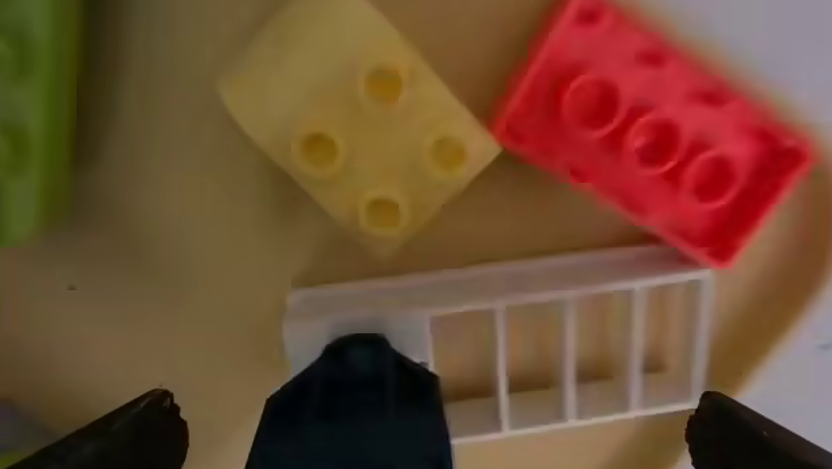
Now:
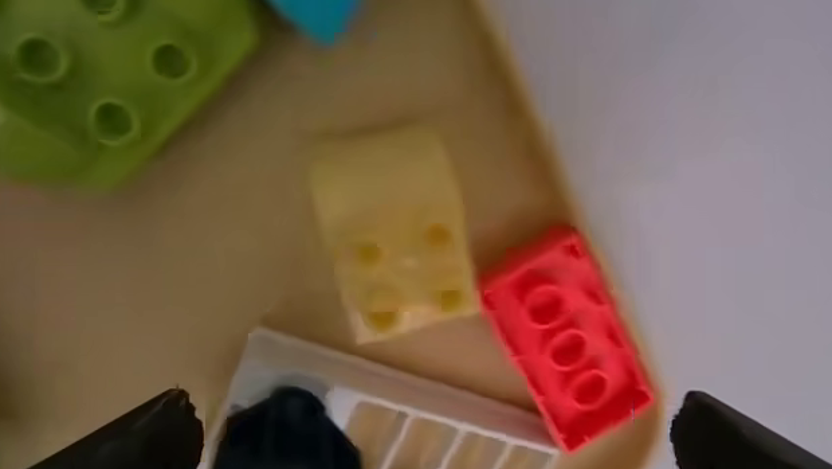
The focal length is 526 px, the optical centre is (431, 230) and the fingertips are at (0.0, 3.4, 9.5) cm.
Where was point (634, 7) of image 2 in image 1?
out of view
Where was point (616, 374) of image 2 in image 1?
[740, 143]
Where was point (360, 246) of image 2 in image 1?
[313, 148]
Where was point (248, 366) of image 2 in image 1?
[293, 335]
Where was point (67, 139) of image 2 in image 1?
out of view
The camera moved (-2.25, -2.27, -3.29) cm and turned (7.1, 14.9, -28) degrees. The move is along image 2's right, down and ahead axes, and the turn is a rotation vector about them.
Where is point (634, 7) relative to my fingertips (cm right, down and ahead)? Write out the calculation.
Same point in image 1: out of view, so can't triangulate
Depth by eye ≈ 14.0 cm
Right of the camera = (x - centre x) × depth / focal length = (634 - 431) × 14.0 / 526 = 5.4 cm
Down from the camera = (y - centre y) × depth / focal length = (7 - 230) × 14.0 / 526 = -5.9 cm
From the fingertips = (right, down, depth) - fingertips = (5.4, -5.9, 14.0) - (0.0, 3.4, 9.5) = (5.4, -9.3, 4.5) cm
Would the fingertips close on that exact spot? no
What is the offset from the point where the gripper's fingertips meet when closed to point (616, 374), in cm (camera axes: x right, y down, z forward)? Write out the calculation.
Same point in image 1: (740, 143)
Lens distortion: small
Without the rotation = (740, 143) rotated by (-7.1, -14.9, 28) degrees = (571, 320)
Parallax in y = 320 - 374 = -54 px
Pixels from centre = 320 - 230 = 90 px
Depth = (focal length × move down - pixels from centre × move ahead) / parallax = (526 × (-2.27) - 90 × (-3.29)) / (-54) = (-1194.02 - (-296.1)) / (-54) = -897.92 / (-54) = 16.6 cm
Right of the camera = (x - centre x) × depth / focal length = (616 - 431) × 16.6 / 526 = 5.8 cm
Down from the camera = (y - centre y) × depth / focal length = (374 - 230) × 16.6 / 526 = 4.5 cm
From the fingertips = (right, down, depth) - fingertips = (5.8, 4.5, 16.6) - (0.0, 3.4, 9.5) = (5.8, 1.1, 7.1) cm
Would the fingertips close on that exact spot? no
